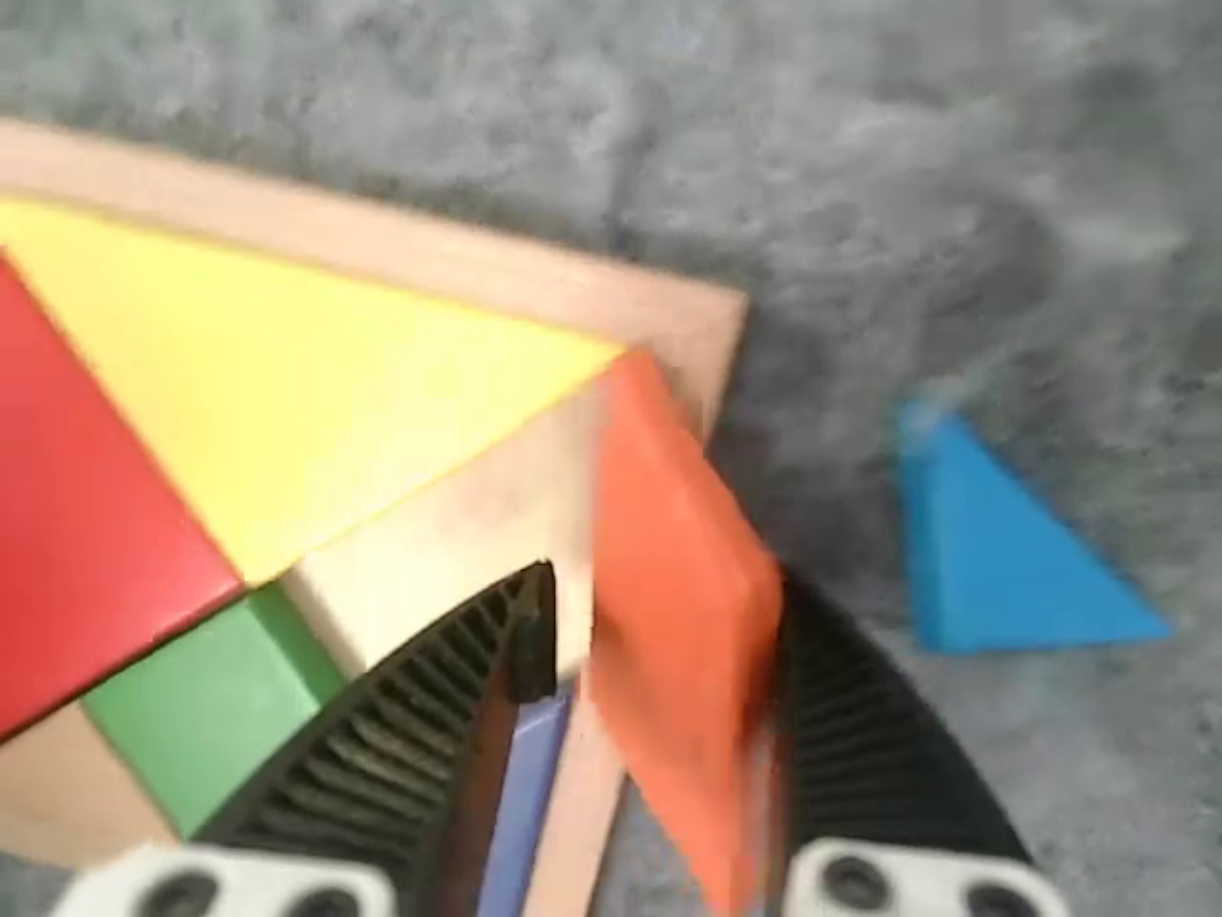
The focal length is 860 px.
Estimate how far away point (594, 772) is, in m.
0.132
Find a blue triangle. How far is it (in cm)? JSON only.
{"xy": [1003, 577], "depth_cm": 11.6}
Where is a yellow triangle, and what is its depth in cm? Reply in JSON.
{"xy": [298, 396], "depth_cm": 12.5}
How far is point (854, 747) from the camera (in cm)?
9.1
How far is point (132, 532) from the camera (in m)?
0.133
